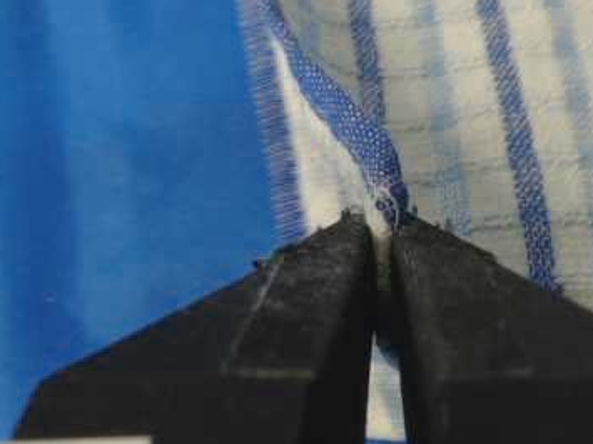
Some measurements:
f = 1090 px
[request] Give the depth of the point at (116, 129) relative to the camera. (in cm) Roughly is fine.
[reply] about 24 cm
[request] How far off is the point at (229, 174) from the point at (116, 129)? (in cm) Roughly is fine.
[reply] about 3 cm
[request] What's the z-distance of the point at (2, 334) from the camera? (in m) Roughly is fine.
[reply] about 0.24 m
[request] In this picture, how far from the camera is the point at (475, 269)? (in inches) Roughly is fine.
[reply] about 5 in
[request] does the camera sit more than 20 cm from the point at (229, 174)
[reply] yes
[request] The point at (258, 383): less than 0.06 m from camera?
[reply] no
